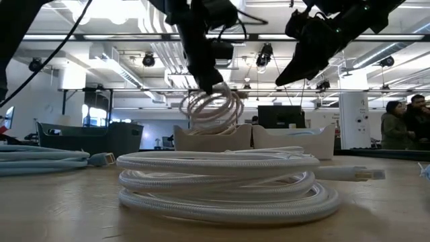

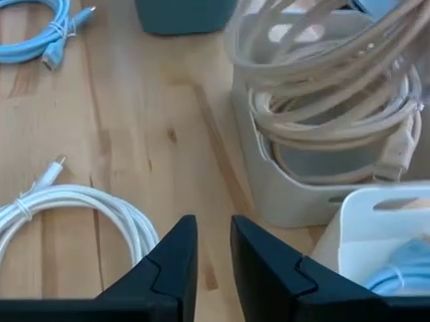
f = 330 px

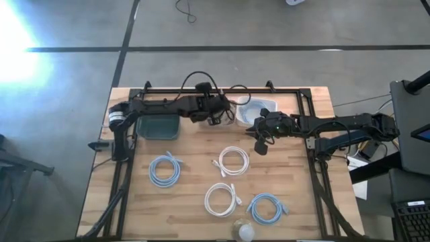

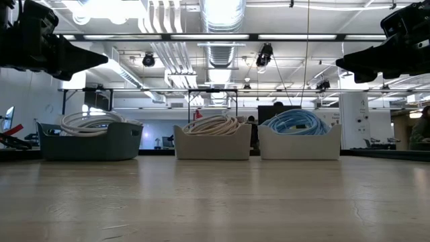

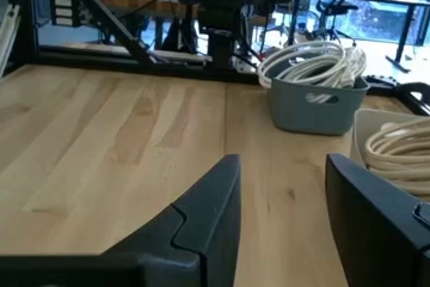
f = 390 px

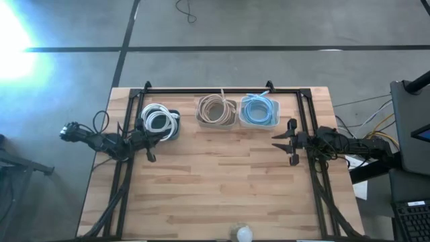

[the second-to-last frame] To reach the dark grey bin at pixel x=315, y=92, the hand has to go right.
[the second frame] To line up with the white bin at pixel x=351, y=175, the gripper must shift right.
